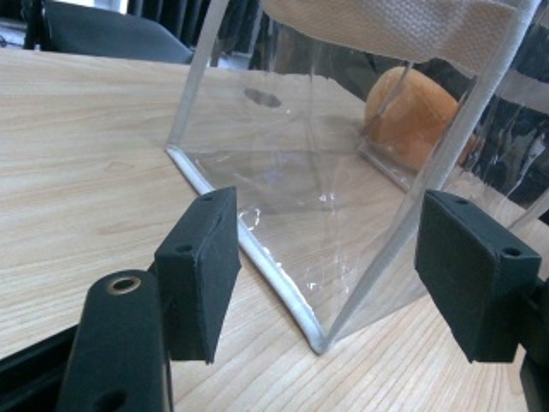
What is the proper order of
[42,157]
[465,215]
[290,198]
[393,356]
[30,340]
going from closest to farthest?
[465,215] → [30,340] → [393,356] → [42,157] → [290,198]

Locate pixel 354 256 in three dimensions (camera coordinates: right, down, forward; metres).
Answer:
(0.062, 0.039, 0.285)

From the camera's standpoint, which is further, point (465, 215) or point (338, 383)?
point (338, 383)

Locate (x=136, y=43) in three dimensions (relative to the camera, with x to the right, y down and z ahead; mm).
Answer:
(-344, -406, 948)

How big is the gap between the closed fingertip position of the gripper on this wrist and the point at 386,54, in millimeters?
89

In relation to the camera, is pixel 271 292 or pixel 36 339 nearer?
pixel 36 339

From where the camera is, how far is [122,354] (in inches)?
2.09

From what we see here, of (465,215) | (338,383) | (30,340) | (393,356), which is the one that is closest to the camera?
(465,215)

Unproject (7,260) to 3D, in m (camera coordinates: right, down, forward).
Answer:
(-0.128, 0.026, 0.185)

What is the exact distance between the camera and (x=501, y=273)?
0.070 meters

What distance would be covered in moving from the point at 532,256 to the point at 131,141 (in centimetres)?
29.0

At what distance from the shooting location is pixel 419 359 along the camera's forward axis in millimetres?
225

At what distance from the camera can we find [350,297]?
192mm

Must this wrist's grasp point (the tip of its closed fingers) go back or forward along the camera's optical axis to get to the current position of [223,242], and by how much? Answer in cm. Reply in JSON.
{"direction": "back", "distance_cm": 2.1}

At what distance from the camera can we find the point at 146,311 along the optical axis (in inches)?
2.44

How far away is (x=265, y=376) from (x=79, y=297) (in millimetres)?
97

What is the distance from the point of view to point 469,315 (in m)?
0.079

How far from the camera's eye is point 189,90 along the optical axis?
0.907 ft

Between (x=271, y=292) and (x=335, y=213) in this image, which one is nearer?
(x=271, y=292)

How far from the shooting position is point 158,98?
0.378m

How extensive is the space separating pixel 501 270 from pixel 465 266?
0.011 meters

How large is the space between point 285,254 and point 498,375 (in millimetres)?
162

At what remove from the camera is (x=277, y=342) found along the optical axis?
0.658 feet

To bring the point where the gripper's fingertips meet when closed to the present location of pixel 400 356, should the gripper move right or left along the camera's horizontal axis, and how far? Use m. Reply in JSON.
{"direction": "right", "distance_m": 0.061}

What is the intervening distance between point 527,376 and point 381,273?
0.112 meters

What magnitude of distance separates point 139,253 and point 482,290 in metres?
0.186

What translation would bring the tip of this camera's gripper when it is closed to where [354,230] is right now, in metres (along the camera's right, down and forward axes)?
(0.052, 0.014, 0.201)
